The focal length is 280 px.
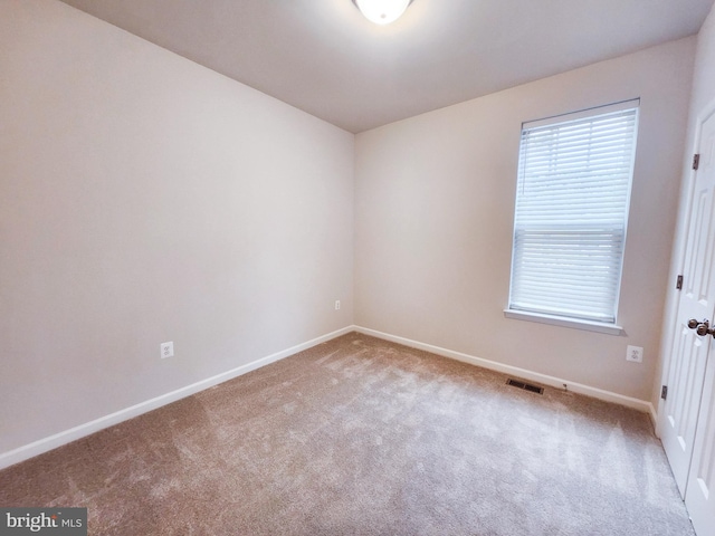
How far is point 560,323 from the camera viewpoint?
7.54ft

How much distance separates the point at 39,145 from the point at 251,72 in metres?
1.44

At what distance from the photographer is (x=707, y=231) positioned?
1353 millimetres

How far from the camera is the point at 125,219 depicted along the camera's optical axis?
6.03 feet

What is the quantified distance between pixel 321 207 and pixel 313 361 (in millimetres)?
1695

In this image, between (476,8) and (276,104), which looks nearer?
(476,8)

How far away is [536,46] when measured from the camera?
1.86 meters

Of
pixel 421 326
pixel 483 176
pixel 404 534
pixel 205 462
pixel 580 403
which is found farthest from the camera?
pixel 421 326

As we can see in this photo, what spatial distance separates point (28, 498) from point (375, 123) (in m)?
3.77

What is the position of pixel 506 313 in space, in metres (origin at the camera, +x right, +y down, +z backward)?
(1.38, 0.42, -2.56)

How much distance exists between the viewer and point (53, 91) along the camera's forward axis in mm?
1558

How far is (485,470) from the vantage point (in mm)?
1523

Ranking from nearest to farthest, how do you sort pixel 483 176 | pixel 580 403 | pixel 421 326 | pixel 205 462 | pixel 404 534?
pixel 404 534, pixel 205 462, pixel 580 403, pixel 483 176, pixel 421 326

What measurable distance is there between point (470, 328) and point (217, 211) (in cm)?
259

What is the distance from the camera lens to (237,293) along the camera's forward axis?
249 cm

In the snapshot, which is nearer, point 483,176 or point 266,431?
point 266,431

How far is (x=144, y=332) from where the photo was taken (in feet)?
6.47

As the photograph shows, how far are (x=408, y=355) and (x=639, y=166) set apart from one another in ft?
8.01

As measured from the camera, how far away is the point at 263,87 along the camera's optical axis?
8.00 feet

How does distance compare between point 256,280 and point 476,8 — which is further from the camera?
point 256,280

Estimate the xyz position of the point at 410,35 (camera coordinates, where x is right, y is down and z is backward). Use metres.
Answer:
(0.34, -1.49, -1.78)

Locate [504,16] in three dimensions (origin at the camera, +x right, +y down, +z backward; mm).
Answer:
(856, -1469, -1616)

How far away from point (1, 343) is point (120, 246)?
28.7 inches
